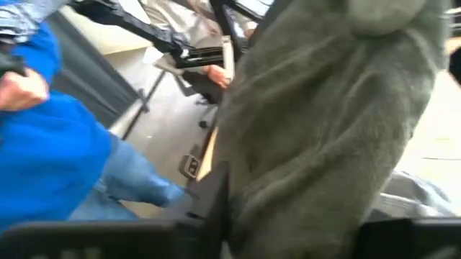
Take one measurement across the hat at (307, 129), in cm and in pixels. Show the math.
True size ≈ 7.1 cm
Endpoints: (219, 129), (413, 129)
Apparent size = 413 - 219 = 194 px
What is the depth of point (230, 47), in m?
0.761
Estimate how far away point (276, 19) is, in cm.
9.4
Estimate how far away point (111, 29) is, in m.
3.072
